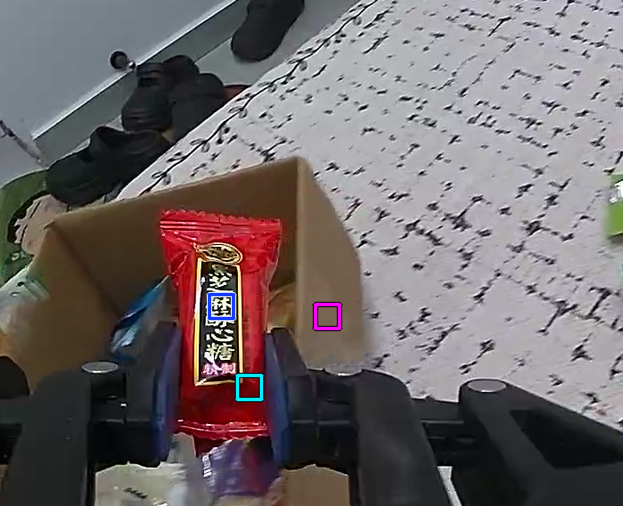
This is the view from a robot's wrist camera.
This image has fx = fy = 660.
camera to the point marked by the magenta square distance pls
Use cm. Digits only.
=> 27.7
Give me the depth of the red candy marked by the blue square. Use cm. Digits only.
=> 14.8
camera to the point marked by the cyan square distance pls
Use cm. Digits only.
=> 13.7
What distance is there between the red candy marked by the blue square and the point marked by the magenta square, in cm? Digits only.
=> 13.3
